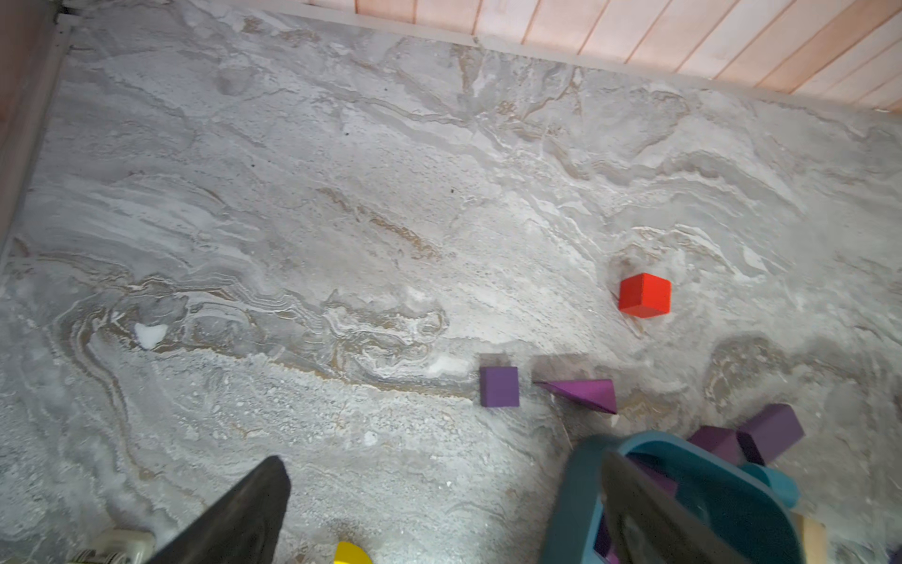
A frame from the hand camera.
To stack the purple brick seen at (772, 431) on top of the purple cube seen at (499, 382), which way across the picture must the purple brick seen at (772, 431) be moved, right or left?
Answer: left
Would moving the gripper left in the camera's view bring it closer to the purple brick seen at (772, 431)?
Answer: no
